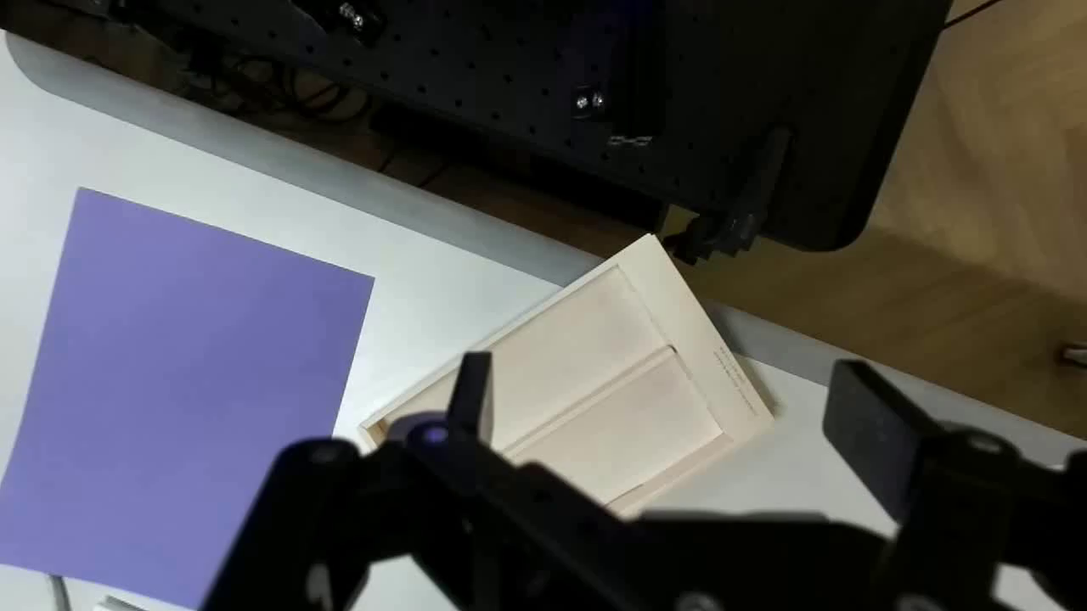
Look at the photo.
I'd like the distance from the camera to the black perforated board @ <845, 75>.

around 50.7 cm

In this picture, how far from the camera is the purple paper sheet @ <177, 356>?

around 52.9 cm

